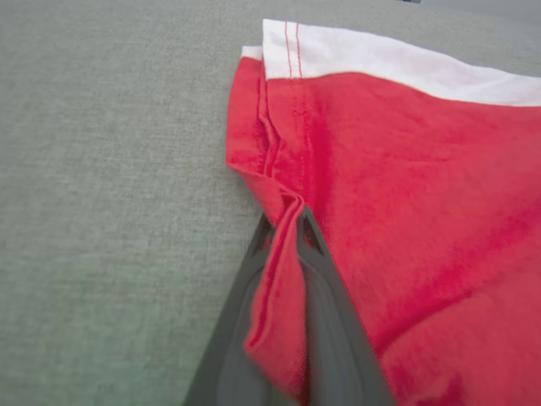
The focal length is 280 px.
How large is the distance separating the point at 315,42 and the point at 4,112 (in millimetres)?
155

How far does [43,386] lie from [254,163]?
0.096 metres

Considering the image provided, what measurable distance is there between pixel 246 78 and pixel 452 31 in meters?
0.166

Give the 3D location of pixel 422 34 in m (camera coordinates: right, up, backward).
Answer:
(0.109, 0.122, -0.184)

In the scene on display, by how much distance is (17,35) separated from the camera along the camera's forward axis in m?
0.163

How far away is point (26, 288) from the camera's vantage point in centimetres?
9.3

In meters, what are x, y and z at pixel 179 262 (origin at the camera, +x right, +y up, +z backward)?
(-0.031, -0.020, -0.097)

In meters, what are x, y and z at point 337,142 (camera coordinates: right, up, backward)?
(0.030, 0.027, -0.119)

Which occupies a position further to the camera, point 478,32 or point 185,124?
point 478,32

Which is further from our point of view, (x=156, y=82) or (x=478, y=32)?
(x=478, y=32)

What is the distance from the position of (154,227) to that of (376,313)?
0.081 metres

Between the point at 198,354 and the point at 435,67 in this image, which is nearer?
the point at 198,354

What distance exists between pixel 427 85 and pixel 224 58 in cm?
11.3

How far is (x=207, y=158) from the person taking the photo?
11.8cm

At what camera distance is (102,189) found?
11.0 cm

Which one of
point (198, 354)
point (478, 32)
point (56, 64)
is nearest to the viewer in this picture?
point (198, 354)

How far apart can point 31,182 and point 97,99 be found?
0.049 meters

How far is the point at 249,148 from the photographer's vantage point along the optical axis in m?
0.119

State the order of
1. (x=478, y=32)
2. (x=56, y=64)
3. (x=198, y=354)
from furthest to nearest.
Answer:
(x=478, y=32), (x=56, y=64), (x=198, y=354)

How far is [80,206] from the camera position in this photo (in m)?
0.107

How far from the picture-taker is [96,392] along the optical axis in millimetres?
81

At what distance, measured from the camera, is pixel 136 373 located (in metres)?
0.083

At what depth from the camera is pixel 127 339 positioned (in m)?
0.086
